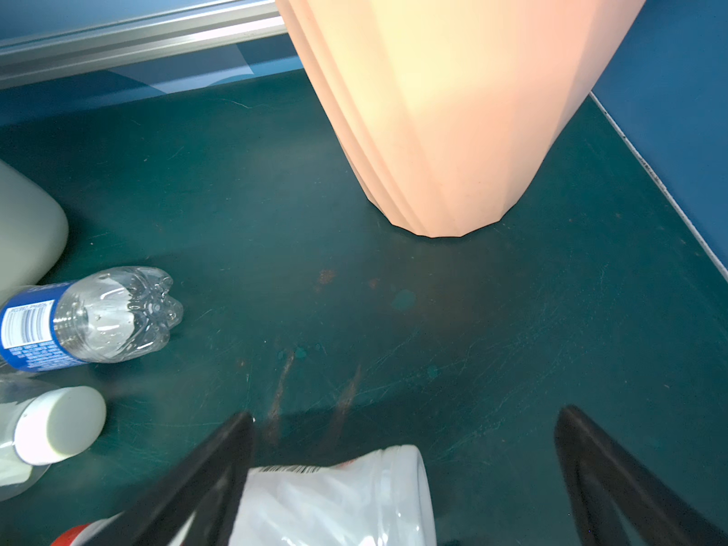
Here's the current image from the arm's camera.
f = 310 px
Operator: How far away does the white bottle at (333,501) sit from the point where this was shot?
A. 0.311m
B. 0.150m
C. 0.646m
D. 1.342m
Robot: B.
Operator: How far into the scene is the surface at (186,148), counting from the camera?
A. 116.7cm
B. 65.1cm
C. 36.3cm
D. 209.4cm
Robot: C.
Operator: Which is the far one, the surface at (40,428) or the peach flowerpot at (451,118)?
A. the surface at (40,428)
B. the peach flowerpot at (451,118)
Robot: A.
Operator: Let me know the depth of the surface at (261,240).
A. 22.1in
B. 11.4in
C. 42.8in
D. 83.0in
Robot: B.
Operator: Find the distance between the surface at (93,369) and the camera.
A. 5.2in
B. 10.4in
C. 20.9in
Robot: B.
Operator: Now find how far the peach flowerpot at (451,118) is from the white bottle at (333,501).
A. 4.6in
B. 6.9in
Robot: B.
